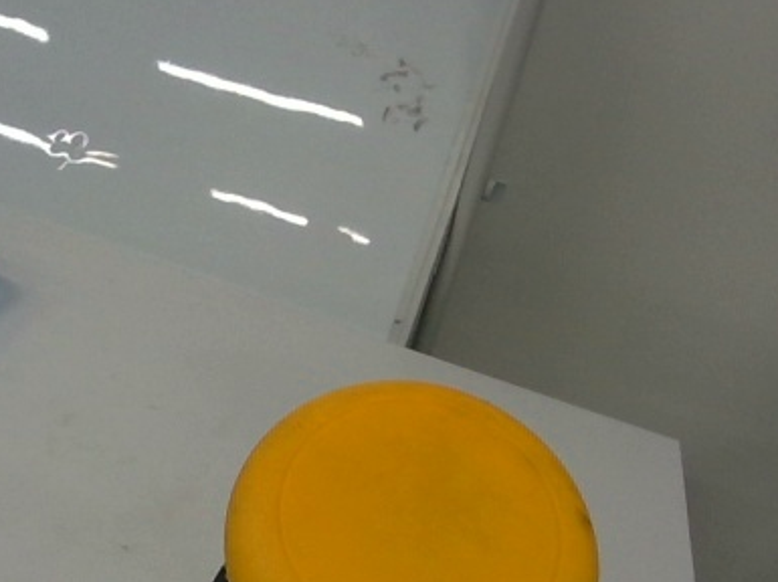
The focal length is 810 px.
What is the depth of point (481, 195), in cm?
73.3
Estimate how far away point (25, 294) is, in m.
0.688
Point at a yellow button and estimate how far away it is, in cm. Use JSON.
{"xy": [413, 574], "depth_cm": 7.2}
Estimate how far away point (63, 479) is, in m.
0.527
